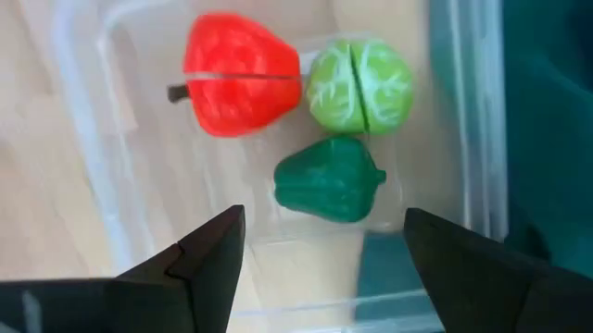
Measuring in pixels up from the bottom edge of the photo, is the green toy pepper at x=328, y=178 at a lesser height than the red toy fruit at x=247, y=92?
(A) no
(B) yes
(B) yes
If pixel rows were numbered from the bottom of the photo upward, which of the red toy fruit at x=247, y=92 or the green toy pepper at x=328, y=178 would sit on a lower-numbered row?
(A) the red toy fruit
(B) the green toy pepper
(B) the green toy pepper
